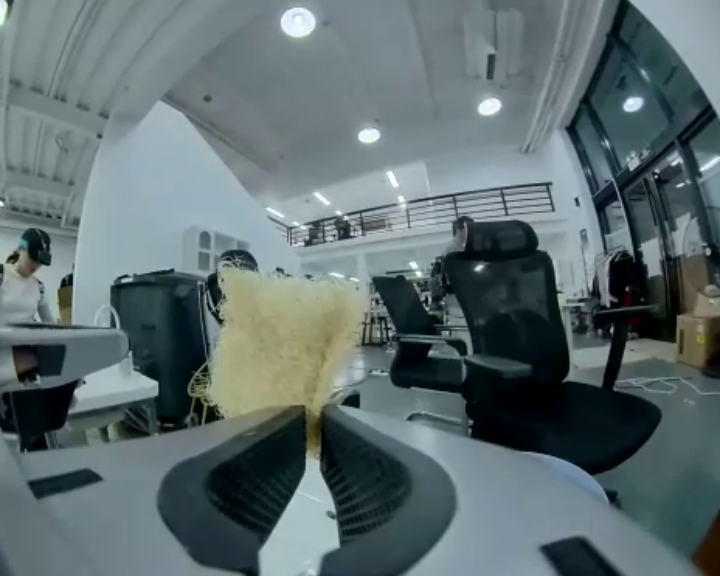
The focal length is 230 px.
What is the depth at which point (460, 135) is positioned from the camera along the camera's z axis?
4.986 m

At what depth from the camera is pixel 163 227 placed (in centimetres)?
213.3

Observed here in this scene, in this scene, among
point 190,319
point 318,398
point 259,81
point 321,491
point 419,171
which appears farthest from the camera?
point 419,171

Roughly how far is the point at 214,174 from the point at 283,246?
201.1 cm

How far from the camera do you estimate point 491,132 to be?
475.3 centimetres

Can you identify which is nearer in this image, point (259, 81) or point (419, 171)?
point (259, 81)

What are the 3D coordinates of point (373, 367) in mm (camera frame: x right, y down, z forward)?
(196, 1077, 3119)

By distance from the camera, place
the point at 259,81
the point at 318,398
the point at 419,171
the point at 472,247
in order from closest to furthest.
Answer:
the point at 318,398 → the point at 472,247 → the point at 259,81 → the point at 419,171

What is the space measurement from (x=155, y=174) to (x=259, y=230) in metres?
2.050

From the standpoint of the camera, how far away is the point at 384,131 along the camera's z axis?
506.0cm

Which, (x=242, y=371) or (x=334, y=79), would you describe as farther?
(x=334, y=79)

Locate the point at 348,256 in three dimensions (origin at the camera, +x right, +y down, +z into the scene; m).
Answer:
(-0.307, -0.846, 6.329)

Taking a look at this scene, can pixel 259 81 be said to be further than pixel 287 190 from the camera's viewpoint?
No

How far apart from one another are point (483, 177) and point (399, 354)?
5.769 m

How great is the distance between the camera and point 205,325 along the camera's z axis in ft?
4.570

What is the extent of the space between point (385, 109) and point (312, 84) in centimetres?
166.2

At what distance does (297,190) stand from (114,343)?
7.494 meters

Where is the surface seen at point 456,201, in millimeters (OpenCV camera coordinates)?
(2400, -2092, 5458)

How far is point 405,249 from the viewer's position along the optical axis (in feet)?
19.165

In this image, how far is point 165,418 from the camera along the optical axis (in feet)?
3.329

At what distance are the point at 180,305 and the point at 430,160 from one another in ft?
20.815

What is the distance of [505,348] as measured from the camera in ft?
2.622

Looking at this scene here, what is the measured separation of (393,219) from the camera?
6.117 meters
